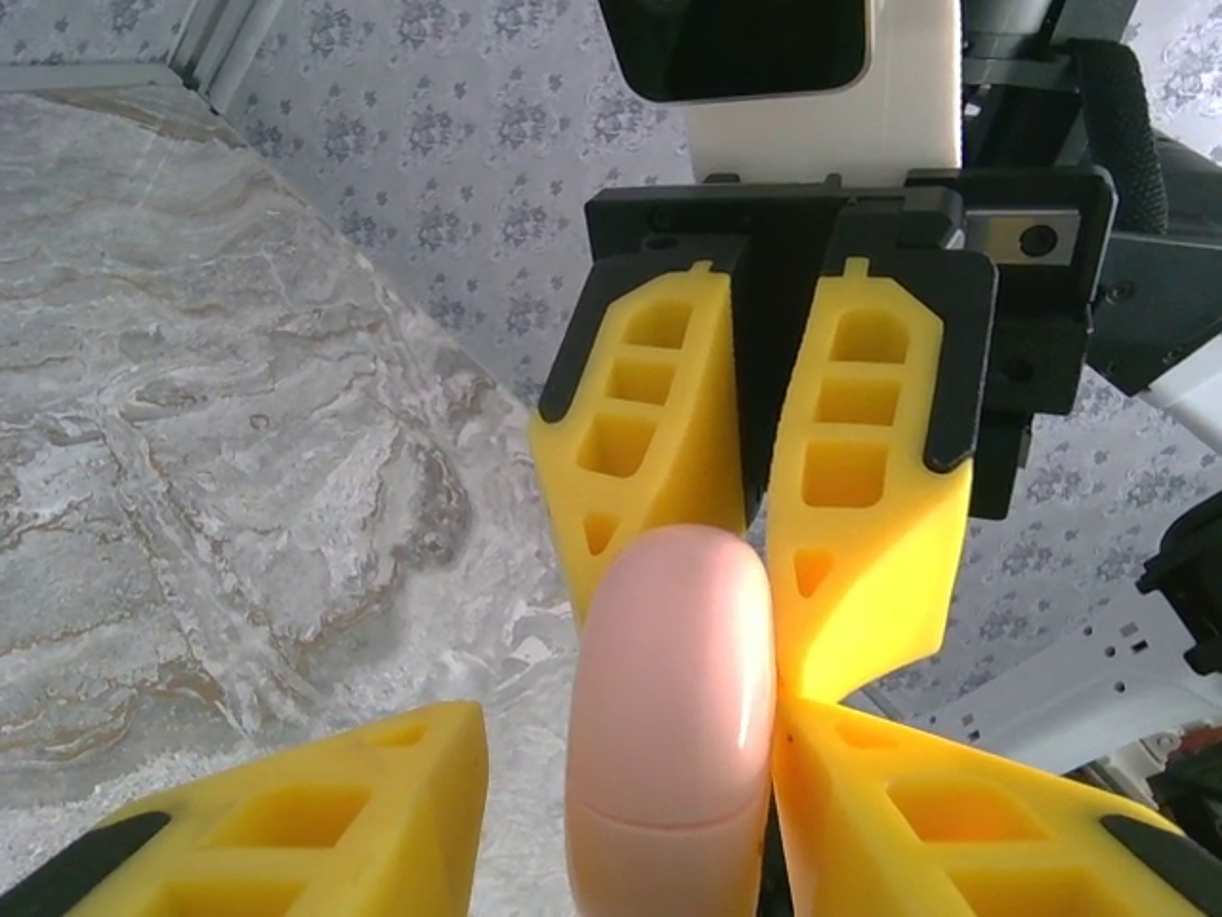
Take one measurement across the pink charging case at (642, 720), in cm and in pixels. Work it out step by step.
Real span ≈ 2.0 cm
Opposite edges: (570, 716), (772, 729)
Span in pixels = √((772 − 570)² + (729 − 716)²) = 202 px
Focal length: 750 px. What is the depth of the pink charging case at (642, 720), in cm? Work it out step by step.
Distance from the camera = focal length × real span / span in pixels = 750 × 2.0 / 202 = 7.4 cm
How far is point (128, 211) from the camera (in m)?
0.499
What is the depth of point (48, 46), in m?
0.539
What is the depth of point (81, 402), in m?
0.396
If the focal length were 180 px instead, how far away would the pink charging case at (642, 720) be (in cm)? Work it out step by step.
Distance from the camera = focal length × real span / span in pixels = 180 × 2.0 / 202 = 1.8 cm
